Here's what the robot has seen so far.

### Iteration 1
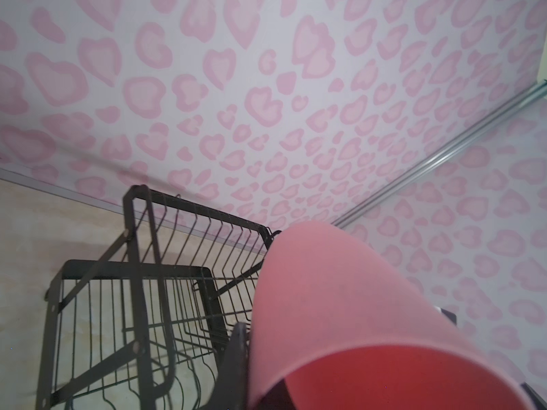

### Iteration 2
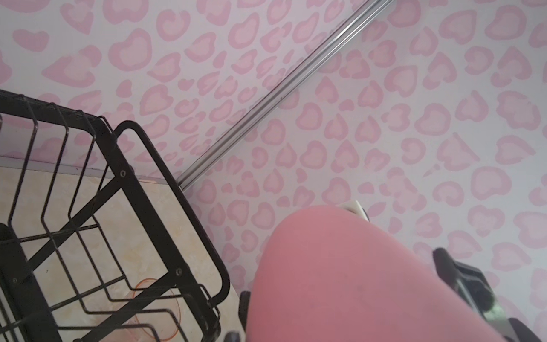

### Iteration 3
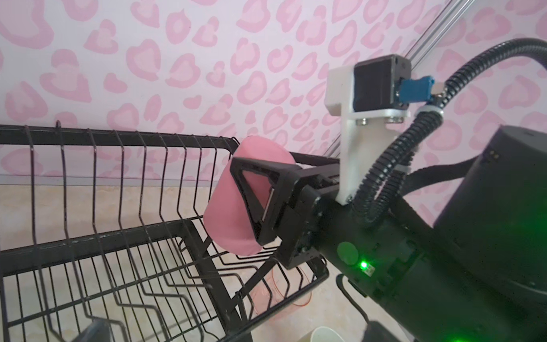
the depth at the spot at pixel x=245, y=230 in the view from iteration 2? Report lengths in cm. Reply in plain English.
Roughly 81.6 cm.

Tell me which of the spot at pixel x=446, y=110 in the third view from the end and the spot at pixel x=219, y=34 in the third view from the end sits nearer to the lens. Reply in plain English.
Pretty sure it's the spot at pixel x=219, y=34 in the third view from the end.

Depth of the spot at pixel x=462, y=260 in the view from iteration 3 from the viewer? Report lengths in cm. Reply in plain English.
Estimated at 14.6 cm.

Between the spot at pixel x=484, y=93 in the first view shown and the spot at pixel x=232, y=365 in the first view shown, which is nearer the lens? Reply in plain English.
The spot at pixel x=232, y=365 in the first view shown, I think.

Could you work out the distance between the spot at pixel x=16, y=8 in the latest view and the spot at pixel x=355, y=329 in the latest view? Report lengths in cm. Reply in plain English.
It comes to 78.2 cm.

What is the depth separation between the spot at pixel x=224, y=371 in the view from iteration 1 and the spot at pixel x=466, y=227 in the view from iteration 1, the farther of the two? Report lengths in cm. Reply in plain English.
70.0 cm.

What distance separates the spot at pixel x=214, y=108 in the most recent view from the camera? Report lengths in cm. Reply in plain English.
It's roughly 55.6 cm from the lens.

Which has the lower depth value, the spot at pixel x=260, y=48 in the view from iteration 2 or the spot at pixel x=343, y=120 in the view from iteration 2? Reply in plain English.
The spot at pixel x=260, y=48 in the view from iteration 2 is closest.

